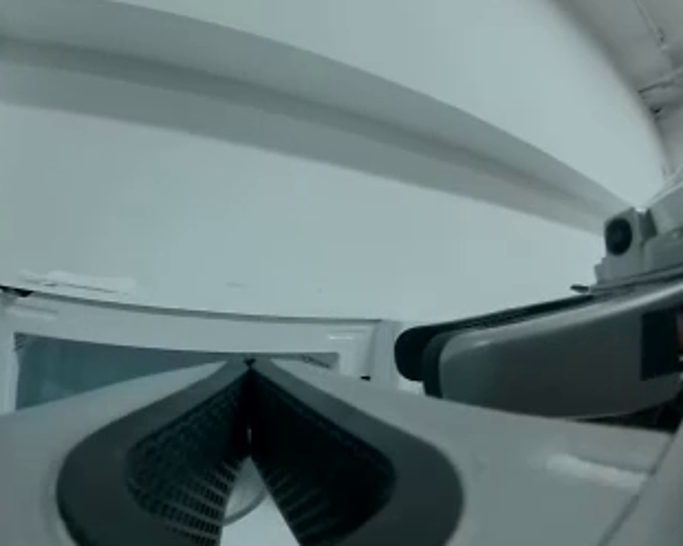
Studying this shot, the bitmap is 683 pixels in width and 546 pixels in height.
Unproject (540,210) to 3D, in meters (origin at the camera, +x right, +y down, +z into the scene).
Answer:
(0.802, -0.217, 1.284)

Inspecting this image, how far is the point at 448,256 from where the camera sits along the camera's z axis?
0.95 m

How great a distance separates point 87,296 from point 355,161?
0.69 metres

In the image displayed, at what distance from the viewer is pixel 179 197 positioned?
557 mm

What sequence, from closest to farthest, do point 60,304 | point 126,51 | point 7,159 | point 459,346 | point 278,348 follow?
point 459,346, point 60,304, point 278,348, point 7,159, point 126,51

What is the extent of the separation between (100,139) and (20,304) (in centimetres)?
45.2

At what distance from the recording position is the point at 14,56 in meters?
0.35

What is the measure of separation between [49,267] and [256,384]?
0.56 m

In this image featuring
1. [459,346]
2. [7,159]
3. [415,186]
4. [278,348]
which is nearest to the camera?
[459,346]

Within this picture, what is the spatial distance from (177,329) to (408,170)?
0.78 metres

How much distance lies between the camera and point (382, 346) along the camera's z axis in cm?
33.9

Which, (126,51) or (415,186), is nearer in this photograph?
(126,51)

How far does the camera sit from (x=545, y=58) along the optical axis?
1222 millimetres

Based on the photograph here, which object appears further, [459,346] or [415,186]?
[415,186]

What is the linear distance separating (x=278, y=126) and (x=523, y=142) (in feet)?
2.49

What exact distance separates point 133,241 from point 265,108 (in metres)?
0.41

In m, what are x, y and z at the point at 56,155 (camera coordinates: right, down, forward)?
(-0.504, -0.194, 0.426)

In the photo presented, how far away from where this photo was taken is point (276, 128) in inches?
26.47

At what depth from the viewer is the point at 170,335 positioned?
24.4 cm

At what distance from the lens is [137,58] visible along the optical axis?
49.6cm

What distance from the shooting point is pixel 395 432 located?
0.08 m

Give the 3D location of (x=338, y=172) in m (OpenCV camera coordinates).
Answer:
(-0.003, -0.231, 0.756)

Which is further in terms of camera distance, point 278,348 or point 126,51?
point 126,51
